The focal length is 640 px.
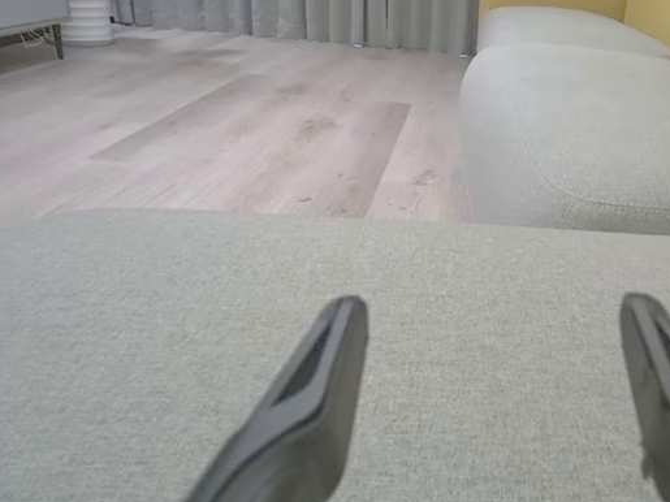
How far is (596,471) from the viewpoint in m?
0.21

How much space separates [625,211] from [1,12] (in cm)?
256.1

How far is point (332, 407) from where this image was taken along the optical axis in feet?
0.28

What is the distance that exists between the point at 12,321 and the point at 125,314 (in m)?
0.05

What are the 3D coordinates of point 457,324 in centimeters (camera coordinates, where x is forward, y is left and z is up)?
(30.9, -5.9, -3.6)

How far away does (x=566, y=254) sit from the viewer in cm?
39.0

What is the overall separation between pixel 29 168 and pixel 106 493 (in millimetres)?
1602

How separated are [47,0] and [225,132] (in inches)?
49.98

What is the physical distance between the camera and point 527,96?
96.9 centimetres

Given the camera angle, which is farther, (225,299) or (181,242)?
(181,242)

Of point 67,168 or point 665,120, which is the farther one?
point 67,168

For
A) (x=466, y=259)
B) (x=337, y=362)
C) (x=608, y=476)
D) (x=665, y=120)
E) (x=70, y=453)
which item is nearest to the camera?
(x=337, y=362)

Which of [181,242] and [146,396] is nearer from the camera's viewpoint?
[146,396]

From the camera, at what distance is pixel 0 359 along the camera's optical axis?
12.38 inches

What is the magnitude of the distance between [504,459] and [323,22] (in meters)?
3.75

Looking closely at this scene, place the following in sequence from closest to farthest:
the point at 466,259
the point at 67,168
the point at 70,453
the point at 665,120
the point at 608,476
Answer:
the point at 608,476
the point at 70,453
the point at 466,259
the point at 665,120
the point at 67,168

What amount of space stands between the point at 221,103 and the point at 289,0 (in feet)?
5.40

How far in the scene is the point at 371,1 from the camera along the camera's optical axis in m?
3.62

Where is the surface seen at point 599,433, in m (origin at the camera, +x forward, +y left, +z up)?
(0.231, -0.101, -0.072)

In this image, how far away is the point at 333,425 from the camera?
8.4 cm

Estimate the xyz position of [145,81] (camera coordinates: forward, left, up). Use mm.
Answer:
(2586, 683, 630)

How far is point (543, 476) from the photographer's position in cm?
21.6

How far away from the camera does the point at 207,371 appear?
0.29 meters
